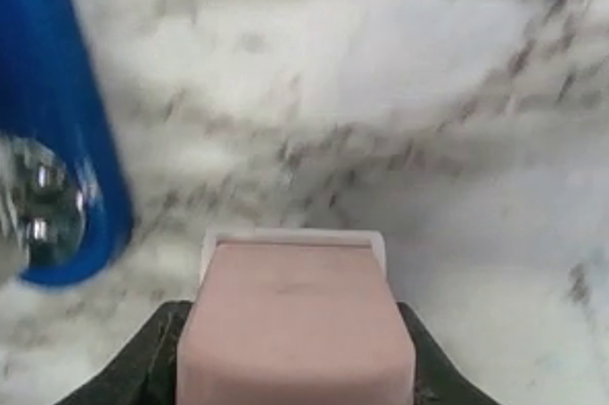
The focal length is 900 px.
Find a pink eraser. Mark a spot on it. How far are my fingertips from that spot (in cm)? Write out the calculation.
Where the fingertips would meet: pixel (295, 321), depth ~ 14.9 cm
Pink eraser: pixel (293, 352), depth ~ 10.3 cm
Forward = object depth - fingertip depth = 10.3 - 14.9 = -4.6 cm
Right of the fingertips ~ 0.1 cm
Down from the fingertips ~ -0.2 cm
Total distance = sqrt(forward**2 + right**2 + down**2) = sqrt((-4.6)**2 + 0.1**2 + (-0.2)**2) = 4.6 cm
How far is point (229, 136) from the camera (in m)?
0.166
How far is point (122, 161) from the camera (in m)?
0.175
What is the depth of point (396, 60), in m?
0.152
